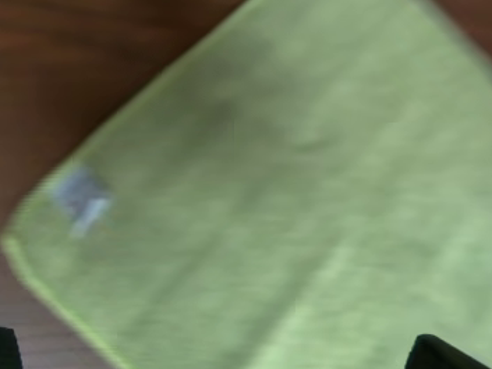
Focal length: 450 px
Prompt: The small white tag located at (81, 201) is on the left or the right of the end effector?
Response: left

